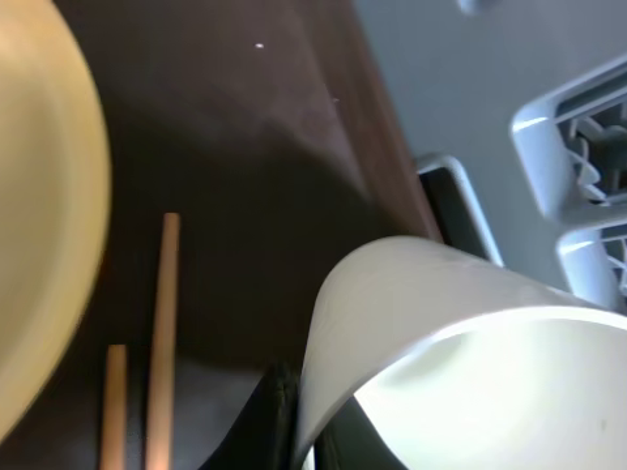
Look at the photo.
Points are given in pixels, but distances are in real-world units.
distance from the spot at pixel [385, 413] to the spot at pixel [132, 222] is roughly 9.7 cm
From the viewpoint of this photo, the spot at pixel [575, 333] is 10.4 cm away.
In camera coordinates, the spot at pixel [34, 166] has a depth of 11.0 cm.
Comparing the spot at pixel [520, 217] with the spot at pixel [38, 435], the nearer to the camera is the spot at pixel [38, 435].
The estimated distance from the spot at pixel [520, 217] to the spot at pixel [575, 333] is 4.3 cm.
